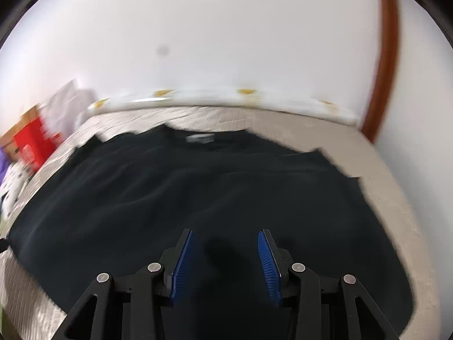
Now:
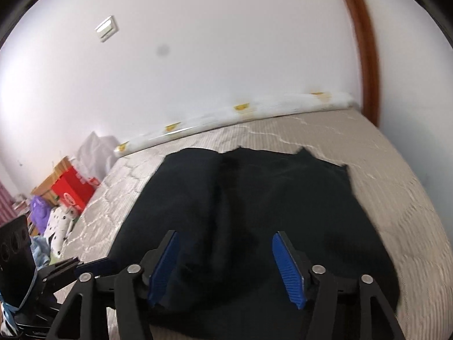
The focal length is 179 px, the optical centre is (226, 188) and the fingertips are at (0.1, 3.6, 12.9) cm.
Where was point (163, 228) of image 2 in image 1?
[147, 208]
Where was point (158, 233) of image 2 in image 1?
[141, 212]
